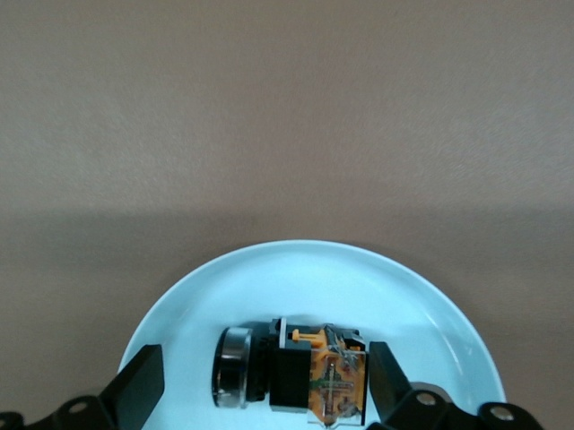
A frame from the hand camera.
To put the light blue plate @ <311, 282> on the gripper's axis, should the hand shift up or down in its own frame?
Up.
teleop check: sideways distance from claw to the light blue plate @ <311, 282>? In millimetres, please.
21 mm to the right.
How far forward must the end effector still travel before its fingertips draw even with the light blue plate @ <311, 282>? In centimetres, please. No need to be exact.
1 cm.
